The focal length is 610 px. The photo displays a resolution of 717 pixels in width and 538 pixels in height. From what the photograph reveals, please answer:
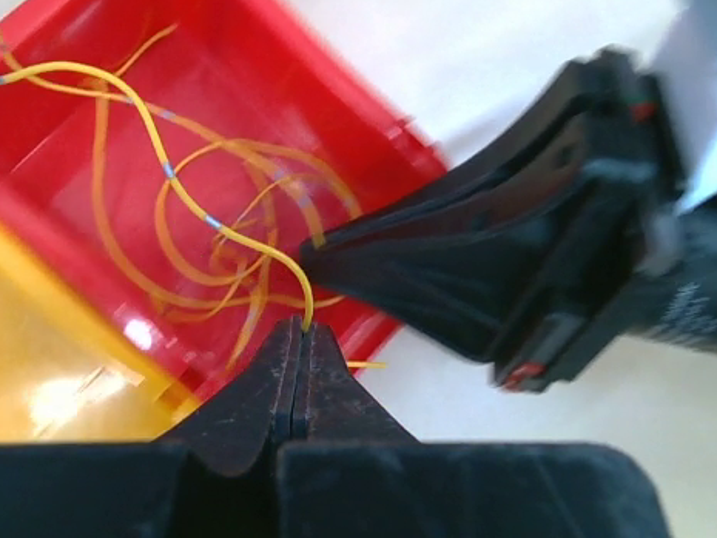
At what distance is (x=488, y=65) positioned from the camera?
0.315 metres

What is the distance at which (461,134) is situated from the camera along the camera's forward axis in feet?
1.015

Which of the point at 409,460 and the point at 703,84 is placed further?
the point at 703,84

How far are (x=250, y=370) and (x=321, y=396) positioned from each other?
1.8cm

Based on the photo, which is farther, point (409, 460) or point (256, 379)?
point (256, 379)

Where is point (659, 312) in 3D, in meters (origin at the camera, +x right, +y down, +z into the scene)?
(0.092, 0.013, 0.188)

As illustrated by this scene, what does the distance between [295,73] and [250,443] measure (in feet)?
0.577

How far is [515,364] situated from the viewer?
20.9 cm

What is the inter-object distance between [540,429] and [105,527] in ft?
1.020

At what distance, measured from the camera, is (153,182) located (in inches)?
10.42

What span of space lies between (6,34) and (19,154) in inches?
2.79

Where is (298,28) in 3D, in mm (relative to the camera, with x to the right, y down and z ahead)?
(-21, -84, 210)

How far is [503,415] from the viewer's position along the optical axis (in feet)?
1.015

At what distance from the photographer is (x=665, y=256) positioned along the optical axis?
0.152m

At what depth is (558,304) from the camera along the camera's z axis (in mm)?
187

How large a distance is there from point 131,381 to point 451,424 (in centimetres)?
16.8

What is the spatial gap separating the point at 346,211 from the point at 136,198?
96 mm

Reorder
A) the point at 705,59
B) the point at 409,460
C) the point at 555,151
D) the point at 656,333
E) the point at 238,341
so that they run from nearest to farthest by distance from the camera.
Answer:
the point at 409,460
the point at 705,59
the point at 555,151
the point at 656,333
the point at 238,341

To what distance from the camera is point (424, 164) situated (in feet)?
0.724

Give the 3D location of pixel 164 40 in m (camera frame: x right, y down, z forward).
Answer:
(-0.088, -0.103, 0.267)

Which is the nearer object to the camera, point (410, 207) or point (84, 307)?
point (84, 307)

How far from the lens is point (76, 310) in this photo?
18.6 cm

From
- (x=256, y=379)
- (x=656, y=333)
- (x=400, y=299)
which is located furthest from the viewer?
(x=400, y=299)
